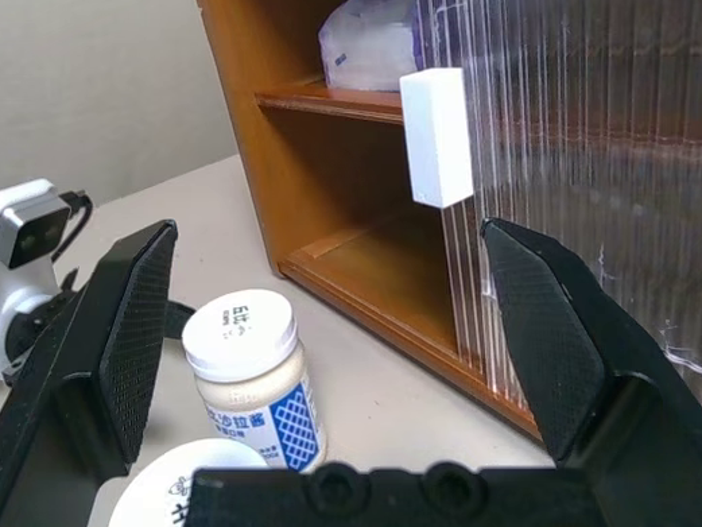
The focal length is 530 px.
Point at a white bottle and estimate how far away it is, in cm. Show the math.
Pixel: (241, 343)
Edges: (204, 399), (307, 371)
Size in the image = sqrt((307 - 204)**2 + (399 - 371)**2) = 107 px
True size ~ 5.1 cm
Distance from the camera = focal length * true size / size in the image = 530 * 5.1 / 107 = 25.3 cm
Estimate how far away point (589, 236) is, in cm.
19.9
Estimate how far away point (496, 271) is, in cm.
10.4
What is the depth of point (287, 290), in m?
0.440
